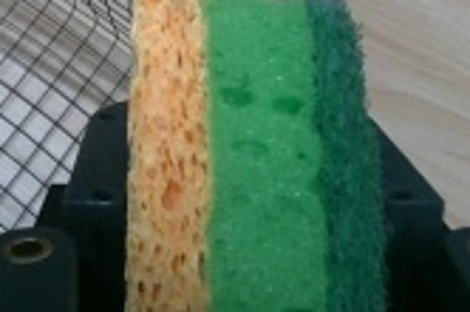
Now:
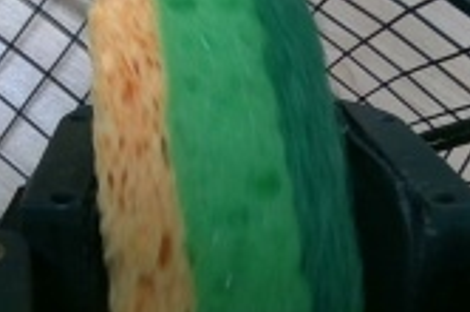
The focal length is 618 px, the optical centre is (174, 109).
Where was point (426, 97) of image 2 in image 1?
hidden
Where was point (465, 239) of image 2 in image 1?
on the gripper
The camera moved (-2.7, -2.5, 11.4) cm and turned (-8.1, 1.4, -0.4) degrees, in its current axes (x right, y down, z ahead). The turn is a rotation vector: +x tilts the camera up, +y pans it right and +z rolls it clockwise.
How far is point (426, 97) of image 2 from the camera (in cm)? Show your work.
In image 1: hidden, so can't triangulate
Estimated depth ~ 17.9 cm
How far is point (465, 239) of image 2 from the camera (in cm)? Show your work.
In image 1: it moves with the camera, so can't triangulate
Estimated depth ~ 6.9 cm
